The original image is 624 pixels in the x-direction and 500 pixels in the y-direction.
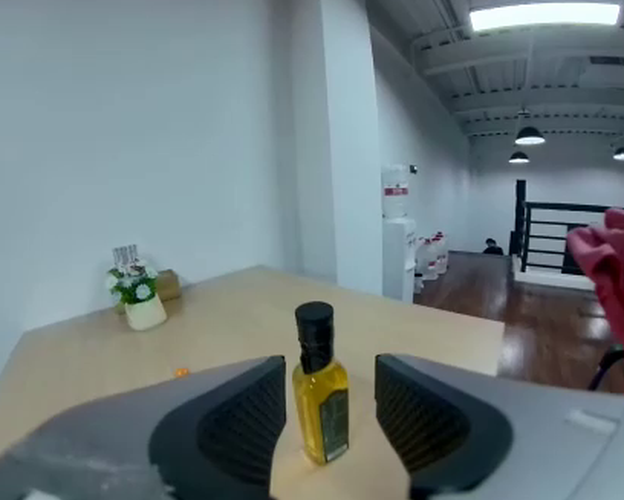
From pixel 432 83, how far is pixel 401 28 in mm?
1209

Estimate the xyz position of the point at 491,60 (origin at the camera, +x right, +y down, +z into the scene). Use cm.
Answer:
(204.0, -214.1, 170.8)

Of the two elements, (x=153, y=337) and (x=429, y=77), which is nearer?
(x=153, y=337)

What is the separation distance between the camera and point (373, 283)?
1488 millimetres

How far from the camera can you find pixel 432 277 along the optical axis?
2635 mm

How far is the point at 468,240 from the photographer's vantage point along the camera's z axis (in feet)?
14.914

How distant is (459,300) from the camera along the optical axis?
2063 mm

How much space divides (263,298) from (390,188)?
4.648ft

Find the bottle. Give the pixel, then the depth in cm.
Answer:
(318, 392), 15.0 cm

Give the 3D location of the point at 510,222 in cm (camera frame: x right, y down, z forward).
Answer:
(417.3, -53.2, 392.3)

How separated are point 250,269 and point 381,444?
892 millimetres

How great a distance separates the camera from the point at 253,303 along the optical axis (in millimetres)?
689

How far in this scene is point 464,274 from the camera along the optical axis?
2721mm

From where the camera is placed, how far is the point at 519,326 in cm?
144.7

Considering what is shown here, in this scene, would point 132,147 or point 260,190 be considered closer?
point 132,147

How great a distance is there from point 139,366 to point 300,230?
1.010 m

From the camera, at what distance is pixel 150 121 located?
683 millimetres

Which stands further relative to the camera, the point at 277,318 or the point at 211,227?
the point at 211,227
